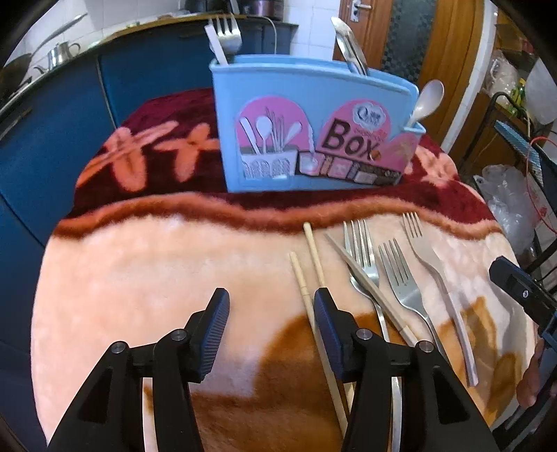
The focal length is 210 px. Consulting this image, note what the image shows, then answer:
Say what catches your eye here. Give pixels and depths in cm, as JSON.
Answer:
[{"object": "light blue utensil box", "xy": [313, 139], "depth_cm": 14.4}, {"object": "pale spoon", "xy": [428, 101], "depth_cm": 14.4}, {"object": "white plastic fork", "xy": [428, 253], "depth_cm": 15.0}]

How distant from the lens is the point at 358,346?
0.070m

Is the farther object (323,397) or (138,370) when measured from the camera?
(323,397)

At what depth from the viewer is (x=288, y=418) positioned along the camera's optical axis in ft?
0.287

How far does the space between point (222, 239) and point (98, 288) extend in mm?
107

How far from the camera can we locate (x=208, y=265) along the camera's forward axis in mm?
136

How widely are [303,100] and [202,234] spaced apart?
0.380 ft

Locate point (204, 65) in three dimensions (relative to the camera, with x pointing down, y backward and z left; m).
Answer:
(-0.648, -0.584, 0.259)

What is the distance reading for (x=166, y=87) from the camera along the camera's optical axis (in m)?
0.509

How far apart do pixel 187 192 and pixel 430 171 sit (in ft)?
1.042

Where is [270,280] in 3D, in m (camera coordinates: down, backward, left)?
(0.026, -0.134, 0.002)

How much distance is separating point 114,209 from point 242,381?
0.177 meters

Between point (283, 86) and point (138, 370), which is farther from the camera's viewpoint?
point (283, 86)

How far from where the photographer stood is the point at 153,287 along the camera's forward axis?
0.125m

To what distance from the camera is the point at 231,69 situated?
0.097 m

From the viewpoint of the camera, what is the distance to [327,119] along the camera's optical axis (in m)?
0.130

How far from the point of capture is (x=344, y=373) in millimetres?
63

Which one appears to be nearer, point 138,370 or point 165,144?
point 138,370
